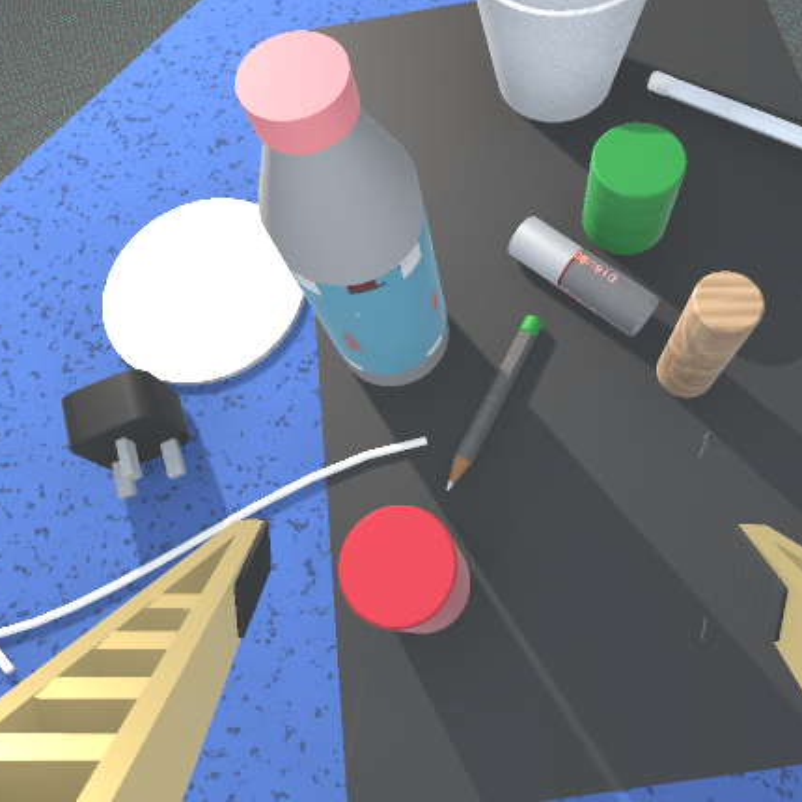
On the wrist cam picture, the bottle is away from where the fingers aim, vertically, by 3.9 cm up.
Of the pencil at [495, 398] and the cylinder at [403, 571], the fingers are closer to the cylinder.
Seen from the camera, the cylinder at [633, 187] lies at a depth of 29.1 cm.
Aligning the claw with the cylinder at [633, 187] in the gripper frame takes 7.2 cm to the right and 4.0 cm up.
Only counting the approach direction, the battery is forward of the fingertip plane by 21.4 cm.
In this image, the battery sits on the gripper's right.
